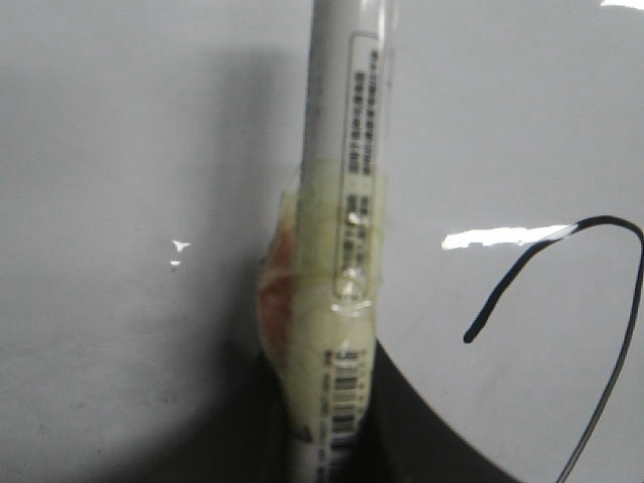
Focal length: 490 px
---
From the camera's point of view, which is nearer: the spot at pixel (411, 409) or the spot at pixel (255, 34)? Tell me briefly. The spot at pixel (411, 409) is nearer.
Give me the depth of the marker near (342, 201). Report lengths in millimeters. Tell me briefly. Depth: 84 mm.
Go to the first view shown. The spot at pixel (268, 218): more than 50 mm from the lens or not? Yes
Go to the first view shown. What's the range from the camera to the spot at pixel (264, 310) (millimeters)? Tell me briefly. Estimated at 97 mm.
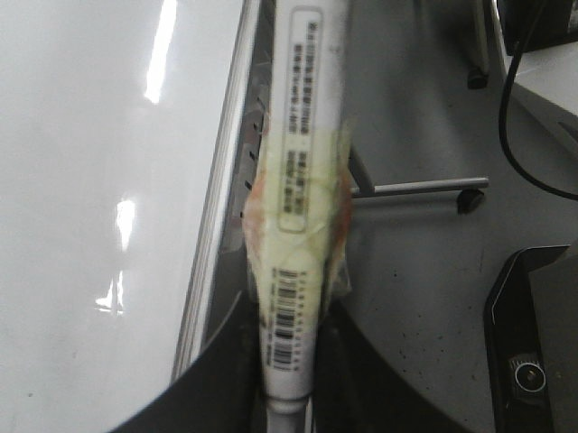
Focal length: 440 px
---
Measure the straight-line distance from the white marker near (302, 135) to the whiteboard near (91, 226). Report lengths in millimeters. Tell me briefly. Close to 278 mm.
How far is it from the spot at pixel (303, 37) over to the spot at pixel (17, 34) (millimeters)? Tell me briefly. Around 343 mm.
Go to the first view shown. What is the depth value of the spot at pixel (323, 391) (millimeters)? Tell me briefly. Roughly 84 mm.
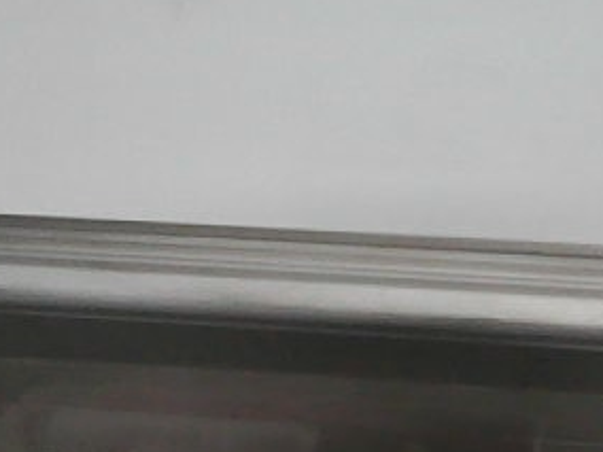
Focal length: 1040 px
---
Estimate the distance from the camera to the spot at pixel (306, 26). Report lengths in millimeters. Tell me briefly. I'd say 225 mm.
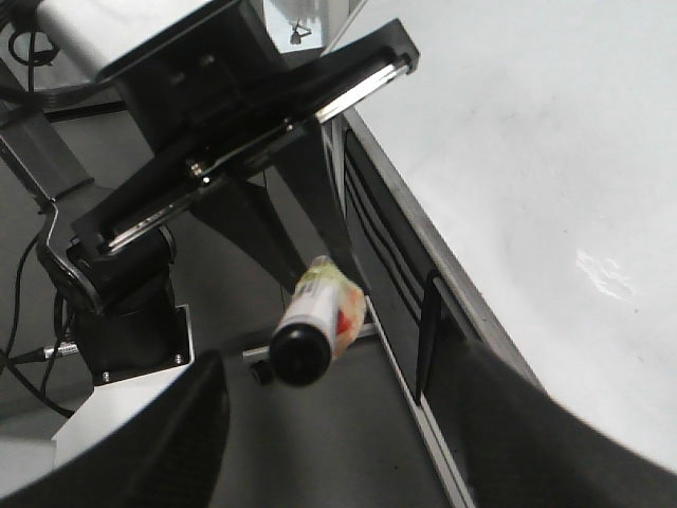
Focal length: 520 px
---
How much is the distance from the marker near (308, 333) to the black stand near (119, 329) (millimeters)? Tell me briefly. Looks like 414 mm.
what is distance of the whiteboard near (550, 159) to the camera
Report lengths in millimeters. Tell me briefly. The whiteboard near (550, 159) sits about 437 mm away.
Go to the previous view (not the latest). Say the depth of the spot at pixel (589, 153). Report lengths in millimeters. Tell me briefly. It's 209 mm away.
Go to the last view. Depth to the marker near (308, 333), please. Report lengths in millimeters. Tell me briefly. 112 mm, roughly.
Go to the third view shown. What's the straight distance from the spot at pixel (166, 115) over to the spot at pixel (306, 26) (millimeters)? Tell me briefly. The distance is about 36 mm.
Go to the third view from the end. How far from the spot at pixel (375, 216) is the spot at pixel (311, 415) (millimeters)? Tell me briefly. Roughly 1175 mm in a straight line.
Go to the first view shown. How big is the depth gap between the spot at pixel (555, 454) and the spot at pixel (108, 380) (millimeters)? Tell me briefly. 47 mm.
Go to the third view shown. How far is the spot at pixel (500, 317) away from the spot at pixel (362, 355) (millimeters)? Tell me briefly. 34 mm or so.
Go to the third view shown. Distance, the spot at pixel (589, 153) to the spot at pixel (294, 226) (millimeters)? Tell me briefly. roughly 63 mm
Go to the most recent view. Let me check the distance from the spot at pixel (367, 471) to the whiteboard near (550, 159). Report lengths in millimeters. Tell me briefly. The distance is about 952 mm.
